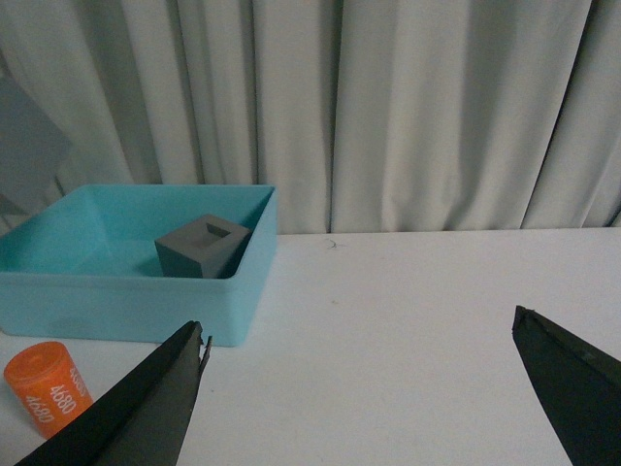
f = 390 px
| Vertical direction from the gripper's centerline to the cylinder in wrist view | down |
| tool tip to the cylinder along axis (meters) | 0.140 |
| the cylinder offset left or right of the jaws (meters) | 0.231 to the left |
